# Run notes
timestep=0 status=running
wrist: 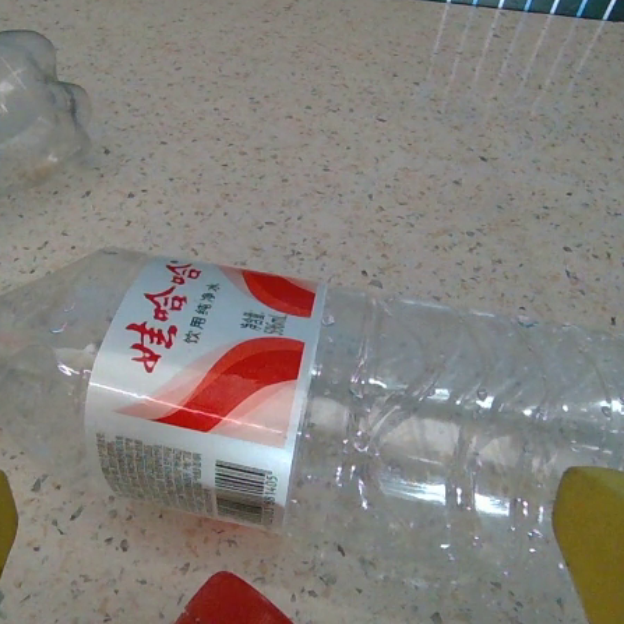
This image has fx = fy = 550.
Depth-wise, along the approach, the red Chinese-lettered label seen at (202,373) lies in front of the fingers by thirty-four millimetres.
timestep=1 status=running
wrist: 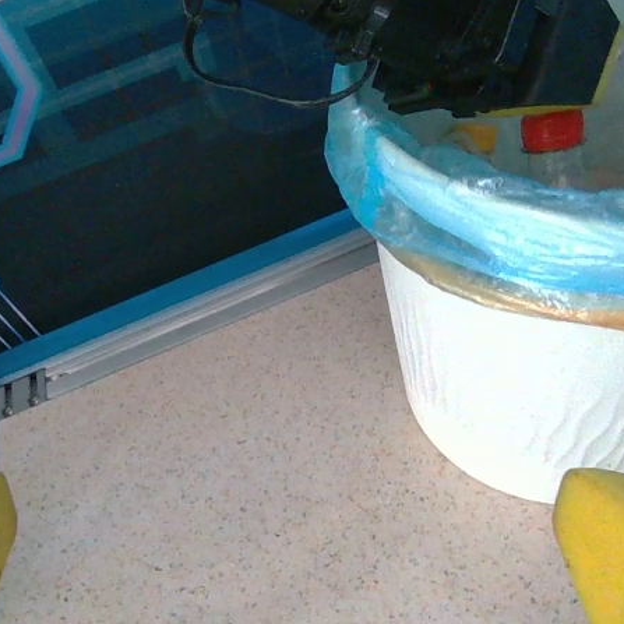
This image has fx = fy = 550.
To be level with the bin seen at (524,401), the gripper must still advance one hundred fifty-eight millimetres.
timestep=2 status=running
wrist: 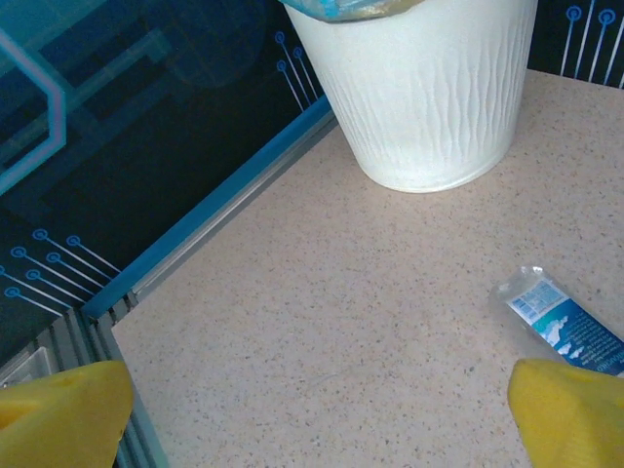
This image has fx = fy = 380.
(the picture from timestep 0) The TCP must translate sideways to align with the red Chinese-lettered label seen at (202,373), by seventeen millimetres left.
